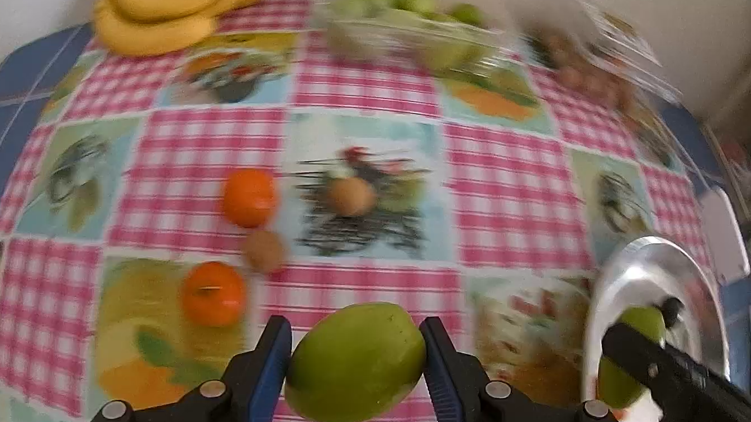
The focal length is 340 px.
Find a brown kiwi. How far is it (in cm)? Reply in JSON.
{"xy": [264, 250], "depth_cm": 19.0}
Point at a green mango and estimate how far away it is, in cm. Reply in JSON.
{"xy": [356, 363], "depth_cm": 9.6}
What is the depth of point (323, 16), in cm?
23.6
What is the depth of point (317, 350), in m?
0.10
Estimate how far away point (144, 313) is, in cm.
18.6
